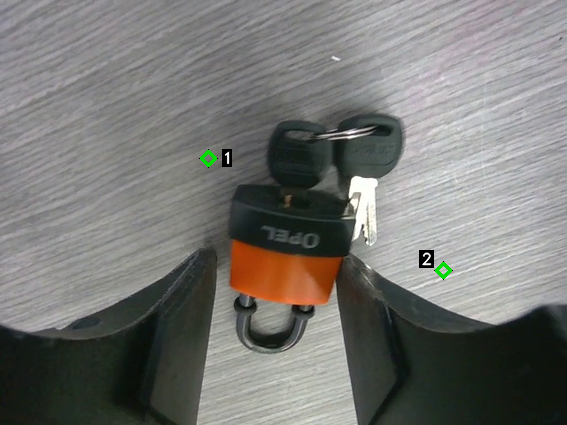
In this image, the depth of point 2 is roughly 15.5 cm.
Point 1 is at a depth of 13.6 cm.
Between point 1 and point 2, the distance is 11.3 cm.
